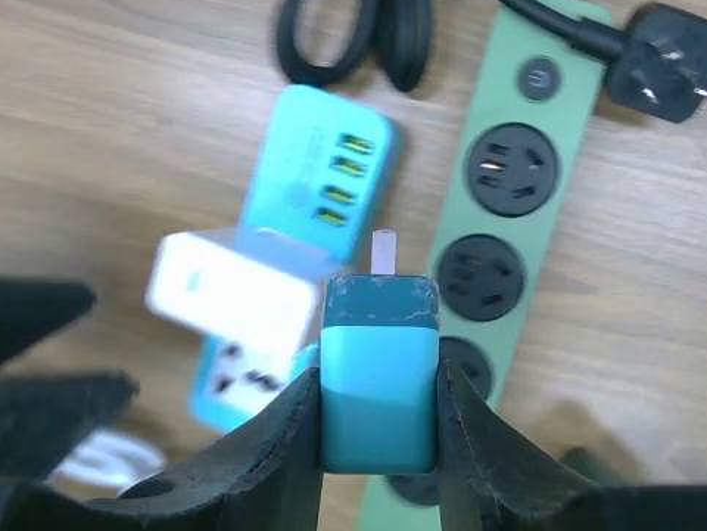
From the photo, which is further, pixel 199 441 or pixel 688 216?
pixel 199 441

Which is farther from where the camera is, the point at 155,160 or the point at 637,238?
the point at 155,160

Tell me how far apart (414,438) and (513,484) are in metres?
0.054

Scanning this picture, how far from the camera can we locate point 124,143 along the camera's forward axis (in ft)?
0.965

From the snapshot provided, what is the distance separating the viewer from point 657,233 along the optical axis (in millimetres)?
244

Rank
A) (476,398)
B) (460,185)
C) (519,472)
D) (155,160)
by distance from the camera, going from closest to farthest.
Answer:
(519,472) < (476,398) < (460,185) < (155,160)

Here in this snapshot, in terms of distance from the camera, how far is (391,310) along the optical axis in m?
0.133

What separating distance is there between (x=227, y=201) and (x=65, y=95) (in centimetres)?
9.5

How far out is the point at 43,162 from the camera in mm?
305

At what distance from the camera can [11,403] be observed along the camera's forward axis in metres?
0.180

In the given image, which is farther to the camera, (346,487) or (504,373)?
(346,487)

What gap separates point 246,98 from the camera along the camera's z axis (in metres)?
0.277

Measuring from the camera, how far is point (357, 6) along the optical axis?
0.259 metres

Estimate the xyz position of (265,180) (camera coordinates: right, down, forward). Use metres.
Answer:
(-0.036, -0.035, 0.249)

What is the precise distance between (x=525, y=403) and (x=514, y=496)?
8.39 inches

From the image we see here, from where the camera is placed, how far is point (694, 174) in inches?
9.34

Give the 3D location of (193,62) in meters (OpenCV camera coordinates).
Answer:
(-0.073, -0.093, 0.280)

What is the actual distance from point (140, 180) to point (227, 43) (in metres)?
0.078

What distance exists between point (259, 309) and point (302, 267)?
23 millimetres

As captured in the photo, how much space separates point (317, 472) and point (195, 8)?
0.236 m

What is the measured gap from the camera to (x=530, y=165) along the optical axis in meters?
0.224

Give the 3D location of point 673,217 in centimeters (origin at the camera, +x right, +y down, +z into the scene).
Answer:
(13.8, -2.1, 24.1)

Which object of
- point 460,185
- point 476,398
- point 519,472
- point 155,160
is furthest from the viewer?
point 155,160
